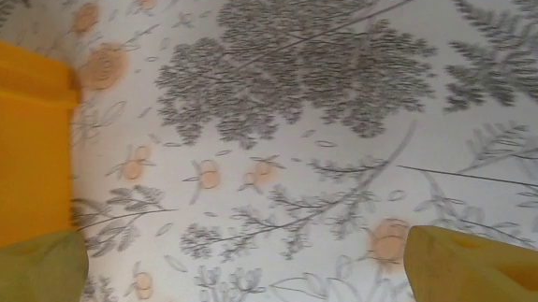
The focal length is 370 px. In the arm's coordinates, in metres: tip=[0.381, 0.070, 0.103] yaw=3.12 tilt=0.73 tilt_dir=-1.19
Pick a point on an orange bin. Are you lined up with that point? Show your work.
Orange bin: pixel (8, 99)
Where the gripper would land if it went straight down: (305, 217)
Gap right in the image ≈ -0.138 m
Gap up in the image ≈ 0.060 m
Image right, in the arm's axes = (cos(yaw), sin(yaw)) = (cos(3.12), sin(3.12)) = (-1.000, 0.022)
Image up, in the arm's axes = (-sin(yaw), cos(yaw)) = (-0.022, -1.000)
Move = gap right × image right + gap up × image up = -0.138 × (-1.000, 0.022) + 0.060 × (-0.022, -1.000) = (0.137, -0.063) m
Goal = tip + move = (0.381, 0.070) + (0.137, -0.063) = (0.518, 0.007) m
Length of the move = √(0.137² + (-0.063)²) = 0.151 m
Lined up (within 0.02 m)? 0.151 ≥ 0.02, so no
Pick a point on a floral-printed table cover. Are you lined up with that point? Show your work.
Floral-printed table cover: pixel (304, 57)
Where the gripper would land if it went straight down: (305, 217)
Gap right in the image ≈ 0.005 m
Gap up in the image ≈ 0.079 m
Image right, in the arm's axes = (cos(yaw), sin(yaw)) = (cos(3.12), sin(3.12)) = (-1.000, 0.022)
Image up, in the arm's axes = (-sin(yaw), cos(yaw)) = (-0.022, -1.000)
Move = gap right × image right + gap up × image up = 0.005 × (-1.000, 0.022) + 0.079 × (-0.022, -1.000) = (-0.007, -0.079) m
Goal = tip + move = (0.381, 0.070) + (-0.007, -0.079) = (0.374, -0.009) m
Length of the move = √((-0.007)² + (-0.079)²) = 0.079 m
Lined up (within 0.02 m)? 0.079 ≥ 0.02, so no
